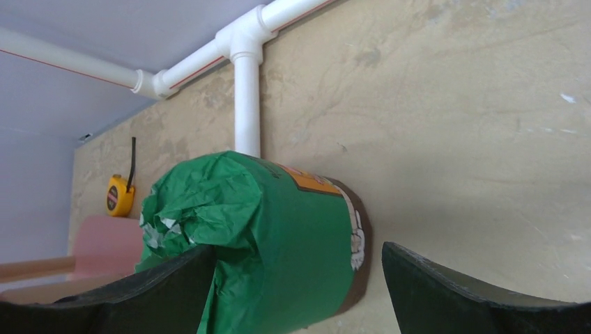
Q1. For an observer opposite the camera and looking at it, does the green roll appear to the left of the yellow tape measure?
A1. Yes.

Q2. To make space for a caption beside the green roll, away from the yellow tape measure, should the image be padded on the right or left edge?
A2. Right.

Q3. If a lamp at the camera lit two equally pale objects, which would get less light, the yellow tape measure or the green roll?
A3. The yellow tape measure.

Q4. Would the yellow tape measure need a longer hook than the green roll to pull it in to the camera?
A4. Yes.

